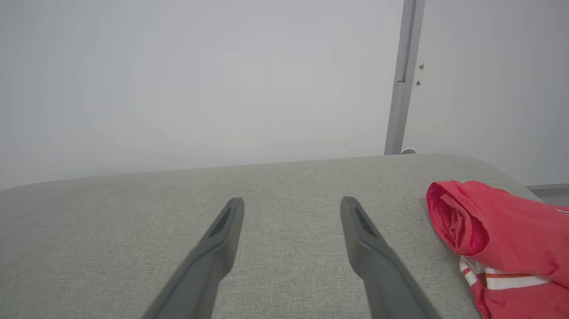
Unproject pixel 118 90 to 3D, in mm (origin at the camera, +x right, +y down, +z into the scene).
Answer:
(-375, -156, 537)

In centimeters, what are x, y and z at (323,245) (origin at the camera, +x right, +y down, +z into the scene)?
(4.4, 9.5, 26.1)

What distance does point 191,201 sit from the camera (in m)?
0.351

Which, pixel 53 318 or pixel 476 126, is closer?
pixel 53 318

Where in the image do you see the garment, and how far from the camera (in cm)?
(513, 250), 19.0 cm

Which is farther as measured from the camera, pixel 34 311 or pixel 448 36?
pixel 448 36

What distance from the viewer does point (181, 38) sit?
1.617 feet

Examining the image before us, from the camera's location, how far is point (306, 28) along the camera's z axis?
49.4cm

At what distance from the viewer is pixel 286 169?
414mm

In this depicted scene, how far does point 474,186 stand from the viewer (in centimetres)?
26.8

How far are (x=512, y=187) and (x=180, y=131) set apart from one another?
64.8cm

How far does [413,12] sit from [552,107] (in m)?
0.514

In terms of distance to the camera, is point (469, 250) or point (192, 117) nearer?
point (469, 250)

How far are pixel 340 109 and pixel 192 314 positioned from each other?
1.833 feet

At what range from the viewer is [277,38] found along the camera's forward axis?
50.1 centimetres

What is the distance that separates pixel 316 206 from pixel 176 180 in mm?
250

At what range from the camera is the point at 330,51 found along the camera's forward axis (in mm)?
515

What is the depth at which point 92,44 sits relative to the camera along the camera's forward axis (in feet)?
1.603
